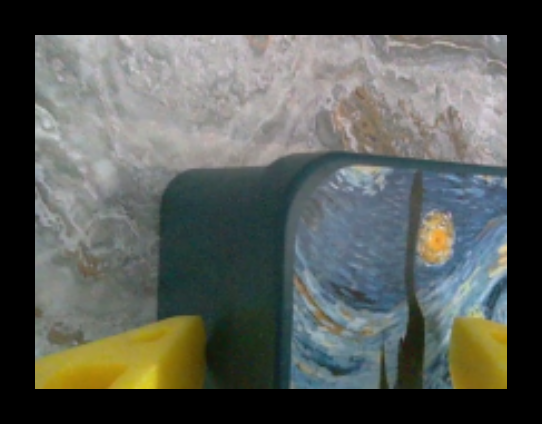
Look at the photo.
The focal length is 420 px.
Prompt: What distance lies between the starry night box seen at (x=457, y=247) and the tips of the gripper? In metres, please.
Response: ~0.036m

